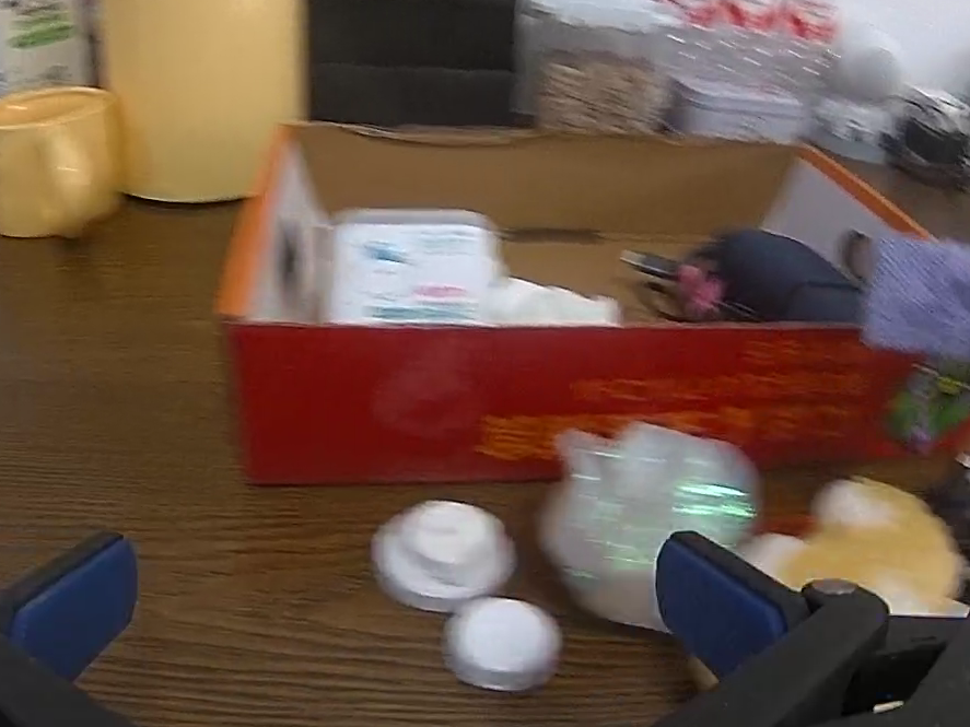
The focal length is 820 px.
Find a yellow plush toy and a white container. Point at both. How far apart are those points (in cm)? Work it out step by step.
Yellow plush toy: at (864, 554), depth ≈ 19.5 cm
White container: at (416, 270), depth ≈ 30.4 cm
Gap across the image ≈ 15.0 cm
Depth gap = 30.4 − 19.5 = 10.9 cm
Straight-line distance = √(gap across the image² + depth gap²) = √(15.0² + 10.9²) = 18.5 cm
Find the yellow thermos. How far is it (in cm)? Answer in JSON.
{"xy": [208, 46], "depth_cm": 47.9}
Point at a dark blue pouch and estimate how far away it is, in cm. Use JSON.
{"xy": [787, 281], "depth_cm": 35.0}
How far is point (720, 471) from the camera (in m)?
0.228
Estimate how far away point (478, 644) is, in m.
0.227
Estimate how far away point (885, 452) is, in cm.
30.5
